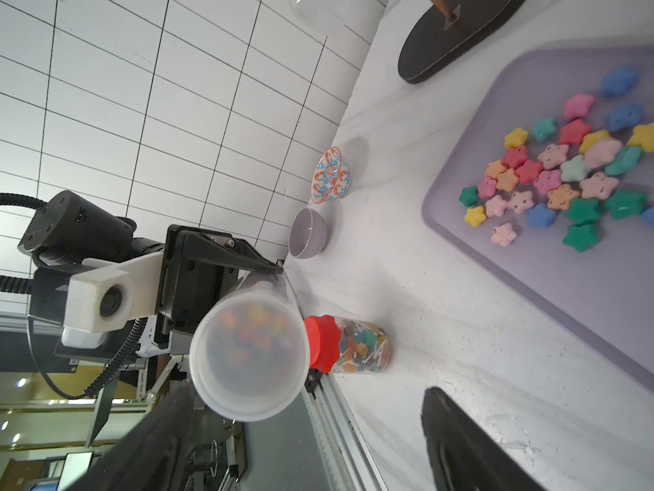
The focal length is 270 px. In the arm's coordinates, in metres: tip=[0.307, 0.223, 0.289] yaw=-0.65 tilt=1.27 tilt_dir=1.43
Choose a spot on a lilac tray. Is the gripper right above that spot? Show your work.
Lilac tray: at (626, 293)
Where the gripper would land: (592, 412)
Offset right in the image ≈ 0.053 m
Offset up in the image ≈ 0.077 m
Image right, in the arm's axes = (cos(yaw), sin(yaw)) = (cos(-0.65), sin(-0.65)) = (0.796, -0.605)
Image up, in the arm's axes = (-sin(yaw), cos(yaw)) = (0.605, 0.796)
Move = offset right × image right + offset up × image up = 0.053 × (0.796, -0.605) + 0.077 × (0.605, 0.796) = (0.089, 0.029) m
Goal = tip + move = (0.307, 0.223) + (0.089, 0.029) = (0.396, 0.252) m
Distance to move = √(0.089² + 0.029²) = 0.094 m
Lined up (within 0.02 m)? 0.094 ≥ 0.02, so no
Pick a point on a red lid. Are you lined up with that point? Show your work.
Red lid: at (324, 334)
Where the gripper would land: (592, 412)
Offset right in the image ≈ -0.209 m
Offset up in the image ≈ 0.083 m
Image right, in the arm's axes = (cos(yaw), sin(yaw)) = (cos(-0.65), sin(-0.65)) = (0.796, -0.605)
Image up, in the arm's axes = (-sin(yaw), cos(yaw)) = (0.605, 0.796)
Move = offset right × image right + offset up × image up = -0.209 × (0.796, -0.605) + 0.083 × (0.605, 0.796) = (-0.116, 0.193) m
Goal = tip + move = (0.307, 0.223) + (-0.116, 0.193) = (0.191, 0.416) m
Distance to move = √((-0.116)² + 0.193²) = 0.225 m
Lined up (within 0.02 m)? 0.225 ≥ 0.02, so no
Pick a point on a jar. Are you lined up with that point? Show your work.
Jar: at (348, 345)
Where the gripper would land: (592, 412)
Offset right in the image ≈ -0.211 m
Offset up in the image ≈ 0.076 m
Image right, in the arm's axes = (cos(yaw), sin(yaw)) = (cos(-0.65), sin(-0.65)) = (0.796, -0.605)
Image up, in the arm's axes = (-sin(yaw), cos(yaw)) = (0.605, 0.796)
Move = offset right × image right + offset up × image up = -0.211 × (0.796, -0.605) + 0.076 × (0.605, 0.796) = (-0.122, 0.188) m
Goal = tip + move = (0.307, 0.223) + (-0.122, 0.188) = (0.185, 0.411) m
Distance to move = √((-0.122)² + 0.188²) = 0.224 m
Lined up (within 0.02 m)? 0.224 ≥ 0.02, so no
